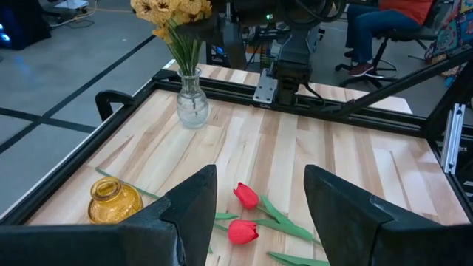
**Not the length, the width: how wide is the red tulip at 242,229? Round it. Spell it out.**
Four centimetres

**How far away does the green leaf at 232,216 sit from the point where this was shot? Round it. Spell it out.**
Forty centimetres

